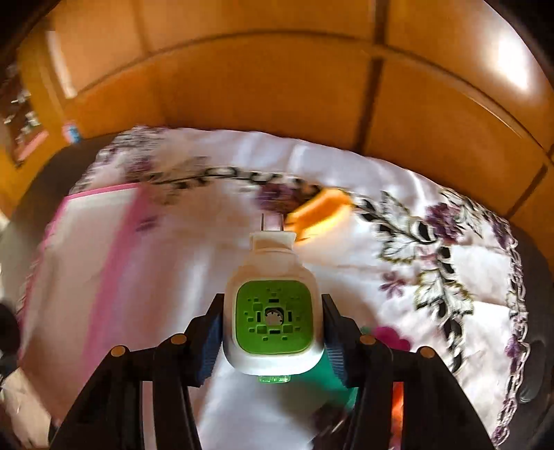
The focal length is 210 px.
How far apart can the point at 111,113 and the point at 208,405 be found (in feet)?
2.076

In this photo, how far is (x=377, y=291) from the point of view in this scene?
171mm

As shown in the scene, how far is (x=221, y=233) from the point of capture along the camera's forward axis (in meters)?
0.202

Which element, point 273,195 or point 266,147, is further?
point 266,147

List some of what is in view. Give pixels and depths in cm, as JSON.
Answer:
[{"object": "orange block", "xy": [320, 211], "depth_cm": 19.1}, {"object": "tablecloth", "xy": [398, 242], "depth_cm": 19.2}]

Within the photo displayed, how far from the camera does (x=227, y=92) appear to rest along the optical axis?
282 millimetres

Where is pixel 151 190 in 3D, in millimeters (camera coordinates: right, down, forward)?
(-156, -66, 237)

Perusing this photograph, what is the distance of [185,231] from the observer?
20.4 centimetres

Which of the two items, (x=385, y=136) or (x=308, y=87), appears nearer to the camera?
(x=308, y=87)

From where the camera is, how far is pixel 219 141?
28.2 cm

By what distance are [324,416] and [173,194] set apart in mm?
260

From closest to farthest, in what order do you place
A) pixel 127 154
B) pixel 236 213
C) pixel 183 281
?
pixel 183 281, pixel 236 213, pixel 127 154

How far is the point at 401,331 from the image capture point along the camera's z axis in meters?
0.151

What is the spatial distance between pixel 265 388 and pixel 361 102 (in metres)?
0.353

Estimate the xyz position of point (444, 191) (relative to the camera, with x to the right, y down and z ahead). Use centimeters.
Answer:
(24.9, -7.3, 22.7)

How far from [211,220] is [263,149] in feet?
0.423

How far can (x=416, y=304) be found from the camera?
0.161 meters

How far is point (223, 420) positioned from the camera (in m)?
0.119
